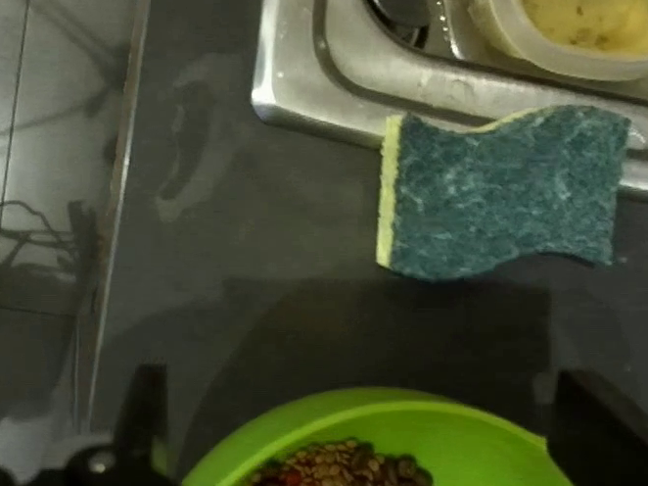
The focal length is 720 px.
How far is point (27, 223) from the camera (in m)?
1.122
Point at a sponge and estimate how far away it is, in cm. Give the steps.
Position in the image: (500, 188)
Endpoints: (380, 200), (616, 186)
Size in the image = √((616 - 380)² + (200 - 186)²) = 236 px
Real size ≈ 10.8 cm
Depth = focal length · real size / size in the image = 720 · 10.8 / 236 = 32.9 cm
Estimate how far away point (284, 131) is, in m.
0.311
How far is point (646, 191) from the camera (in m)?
0.346
